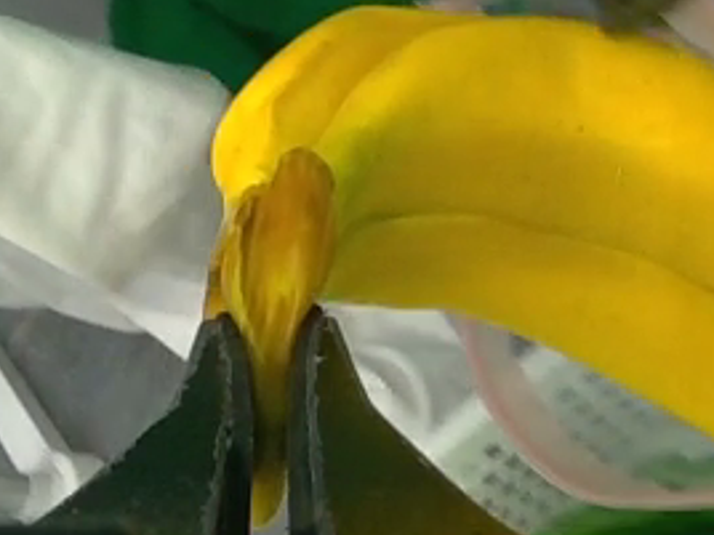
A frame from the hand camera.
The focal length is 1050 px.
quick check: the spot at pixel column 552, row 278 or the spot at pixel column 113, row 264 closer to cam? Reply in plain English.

In this photo, of the spot at pixel column 552, row 278 and the spot at pixel column 113, row 264, the one closer to the camera is the spot at pixel column 552, row 278.

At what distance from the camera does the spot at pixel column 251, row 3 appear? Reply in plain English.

From the lens, the spot at pixel column 251, row 3 is about 387mm away.

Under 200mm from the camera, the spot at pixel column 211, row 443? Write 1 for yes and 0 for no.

1

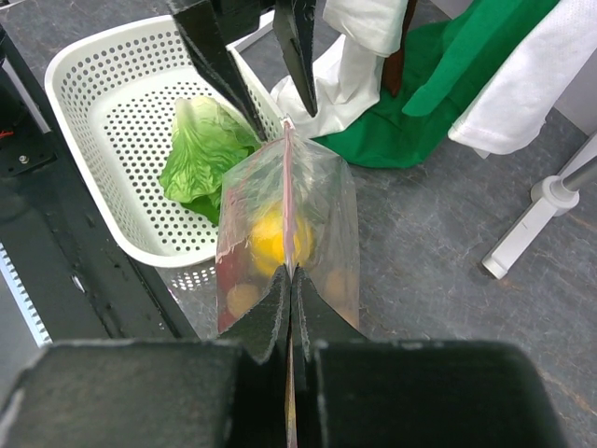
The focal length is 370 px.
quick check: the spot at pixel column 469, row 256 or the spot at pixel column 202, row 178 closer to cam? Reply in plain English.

In this photo, of the spot at pixel column 469, row 256 and the spot at pixel column 202, row 178, the one closer to the camera is the spot at pixel column 202, row 178.

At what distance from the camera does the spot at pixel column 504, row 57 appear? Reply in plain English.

From the lens, the spot at pixel column 504, row 57 is about 263mm away.

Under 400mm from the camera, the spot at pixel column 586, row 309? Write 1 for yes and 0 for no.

0

